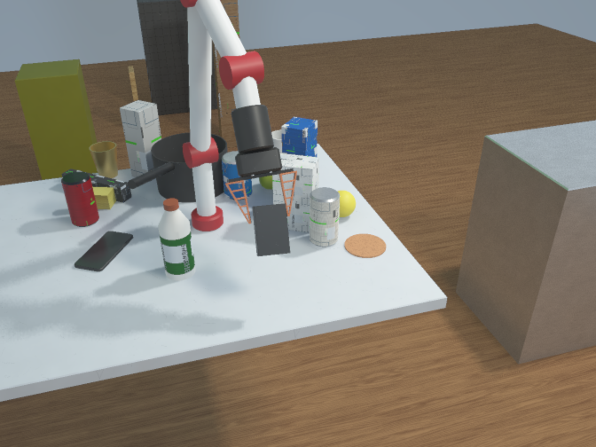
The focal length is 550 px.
1. Depth reading at pixel (x=186, y=138)?
(a) 0.72 m
(b) 1.54 m
(c) 0.16 m
(d) 0.34 m
(b) 1.54 m
2. What's the distance from my viewpoint to the can seen at (x=324, y=216)?
(a) 0.70 m
(b) 1.21 m
(b) 1.21 m
3. How far back from the lens is pixel (x=133, y=152)?
(a) 0.49 m
(b) 1.51 m
(c) 0.86 m
(d) 0.28 m
(b) 1.51 m
4. What's the depth to the box seen at (x=140, y=134)?
(a) 0.15 m
(b) 0.68 m
(c) 0.32 m
(d) 1.46 m
(d) 1.46 m
5. How much further from the camera does pixel (x=538, y=367) appear to be than pixel (x=195, y=212)?
(a) 0.70 m
(b) 6.02 m
(c) 2.93 m
(d) 1.43 m
(a) 0.70 m
6. Estimate the depth separation of pixel (x=256, y=184) relative to pixel (x=93, y=198).
(a) 0.41 m
(b) 0.20 m
(c) 0.84 m
(d) 1.74 m
(b) 0.20 m
7. Between the coaster seen at (x=364, y=246) and pixel (x=244, y=332), which is nearer the lens?
(a) pixel (x=244, y=332)
(b) the coaster seen at (x=364, y=246)
(a) pixel (x=244, y=332)
